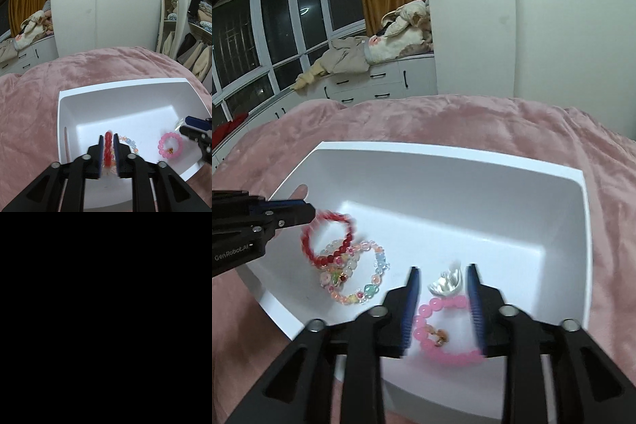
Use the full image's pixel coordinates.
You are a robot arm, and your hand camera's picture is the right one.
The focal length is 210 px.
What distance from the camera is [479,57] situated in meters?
0.738

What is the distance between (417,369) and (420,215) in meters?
0.164

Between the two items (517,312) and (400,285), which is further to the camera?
(400,285)

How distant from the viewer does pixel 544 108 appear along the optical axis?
0.366m

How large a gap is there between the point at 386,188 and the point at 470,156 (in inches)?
4.20

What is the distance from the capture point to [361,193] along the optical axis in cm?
26.0

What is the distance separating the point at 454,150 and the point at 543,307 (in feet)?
0.512

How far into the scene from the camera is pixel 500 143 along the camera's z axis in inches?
11.49

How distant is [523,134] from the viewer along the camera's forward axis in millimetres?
306

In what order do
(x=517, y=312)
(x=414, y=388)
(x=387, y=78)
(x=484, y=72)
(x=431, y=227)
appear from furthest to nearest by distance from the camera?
(x=387, y=78) > (x=484, y=72) > (x=431, y=227) > (x=414, y=388) > (x=517, y=312)

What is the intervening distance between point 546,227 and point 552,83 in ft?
3.231

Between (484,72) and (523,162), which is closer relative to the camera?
(523,162)

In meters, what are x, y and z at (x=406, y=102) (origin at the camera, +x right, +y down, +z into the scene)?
(-0.049, -0.283, 0.488)

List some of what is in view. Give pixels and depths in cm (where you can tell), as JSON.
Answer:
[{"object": "white box", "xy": [585, 230], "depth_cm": 9.9}, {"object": "pink blanket", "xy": [630, 203]}, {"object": "multicolor bead bracelet", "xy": [363, 274]}, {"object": "small orange charm", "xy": [441, 335], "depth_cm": 16.3}, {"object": "red bead bracelet", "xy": [327, 238]}]

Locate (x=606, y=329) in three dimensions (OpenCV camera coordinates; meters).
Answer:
(0.166, 0.110, 0.112)

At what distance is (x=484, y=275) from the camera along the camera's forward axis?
19.4 centimetres

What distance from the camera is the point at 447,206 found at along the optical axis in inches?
8.21

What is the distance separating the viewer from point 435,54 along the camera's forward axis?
31.15 inches
